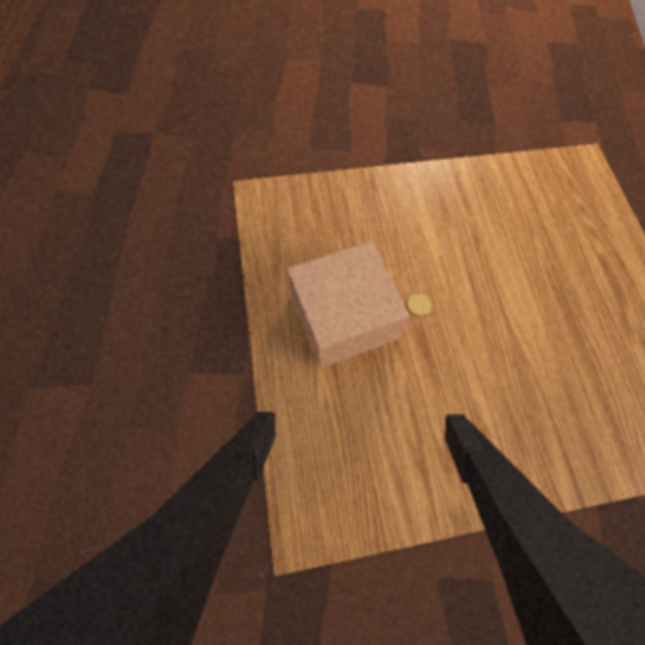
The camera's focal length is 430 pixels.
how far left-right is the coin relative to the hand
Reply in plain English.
To be in line with the coin, the fingertips should slide 5.6 centimetres right.
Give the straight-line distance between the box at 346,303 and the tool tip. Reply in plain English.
The box lies roughly 21.1 centimetres from the fingertips.
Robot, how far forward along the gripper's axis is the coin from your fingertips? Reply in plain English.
The gripper's remaining advance to be level with the coin is 27.2 centimetres.
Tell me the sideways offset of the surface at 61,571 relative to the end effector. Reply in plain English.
Relative to the jaws, the side-to-side position of the surface at 61,571 is 22.0 centimetres left.
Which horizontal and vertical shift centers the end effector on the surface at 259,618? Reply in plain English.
For a straight-on approach to the surface at 259,618, shift the end effector 7.3 centimetres left and 20.9 centimetres down.
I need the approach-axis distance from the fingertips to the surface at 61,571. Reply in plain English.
In the gripper's forward direction, the gap from the tips to the surface at 61,571 measures 12.9 centimetres.
